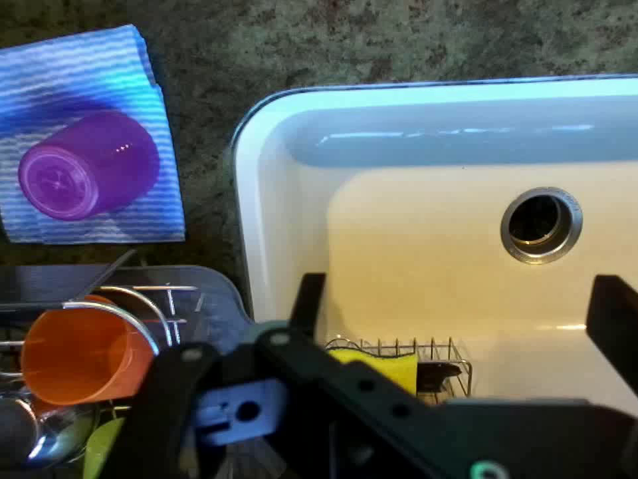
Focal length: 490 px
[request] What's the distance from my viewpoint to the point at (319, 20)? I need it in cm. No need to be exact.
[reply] 39
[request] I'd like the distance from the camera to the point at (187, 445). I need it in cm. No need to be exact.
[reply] 9
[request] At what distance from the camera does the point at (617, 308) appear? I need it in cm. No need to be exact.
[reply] 14
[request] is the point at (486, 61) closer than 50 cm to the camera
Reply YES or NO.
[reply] YES
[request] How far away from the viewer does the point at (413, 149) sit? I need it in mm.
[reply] 544
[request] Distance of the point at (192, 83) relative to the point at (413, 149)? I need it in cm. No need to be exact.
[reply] 25
